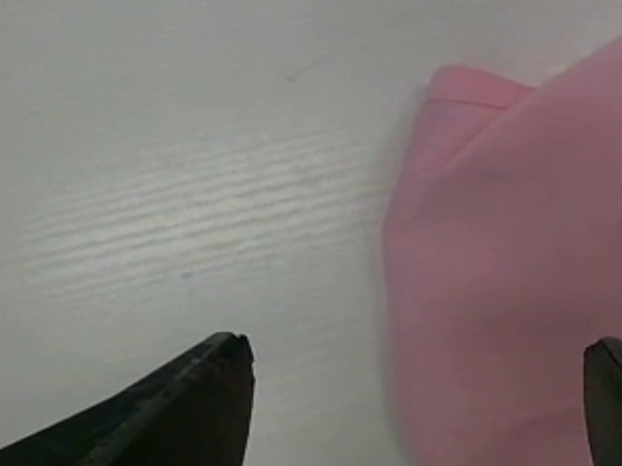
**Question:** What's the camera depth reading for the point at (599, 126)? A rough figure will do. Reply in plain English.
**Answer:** Somewhere near 27cm.

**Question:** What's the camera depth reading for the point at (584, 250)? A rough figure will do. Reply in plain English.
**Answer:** Somewhere near 28cm.

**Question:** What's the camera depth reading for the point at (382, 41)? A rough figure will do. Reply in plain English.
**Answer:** Somewhere near 30cm.

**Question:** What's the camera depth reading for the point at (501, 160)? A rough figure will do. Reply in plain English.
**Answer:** Somewhere near 28cm.

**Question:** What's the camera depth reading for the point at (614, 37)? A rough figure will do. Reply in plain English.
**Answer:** Somewhere near 29cm.

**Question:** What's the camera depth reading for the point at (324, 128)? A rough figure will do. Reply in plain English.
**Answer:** Somewhere near 30cm.

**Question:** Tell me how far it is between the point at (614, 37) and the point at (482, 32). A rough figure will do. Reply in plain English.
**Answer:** 5cm

